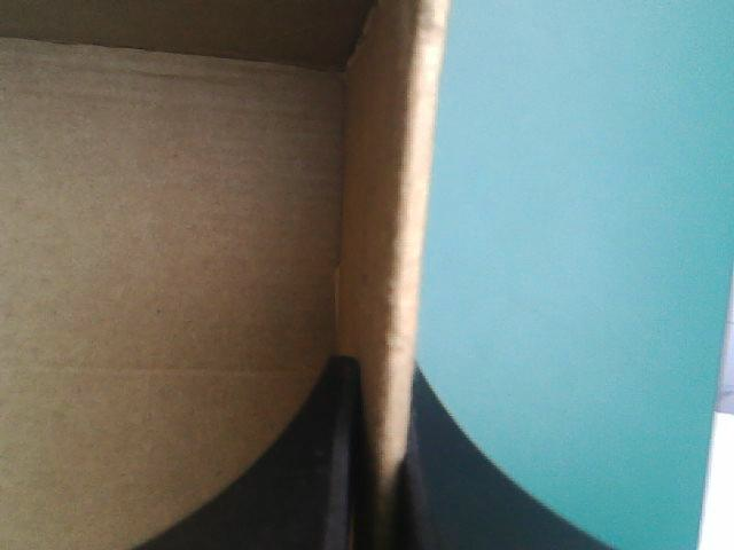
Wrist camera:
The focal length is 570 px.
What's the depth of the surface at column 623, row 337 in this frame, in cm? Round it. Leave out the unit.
30
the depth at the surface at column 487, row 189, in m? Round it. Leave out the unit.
0.27
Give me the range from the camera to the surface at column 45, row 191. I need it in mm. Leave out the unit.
167
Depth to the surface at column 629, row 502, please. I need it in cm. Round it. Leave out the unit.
30
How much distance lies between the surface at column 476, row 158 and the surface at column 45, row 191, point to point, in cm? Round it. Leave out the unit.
18
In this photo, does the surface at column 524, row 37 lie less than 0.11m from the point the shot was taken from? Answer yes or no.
No.
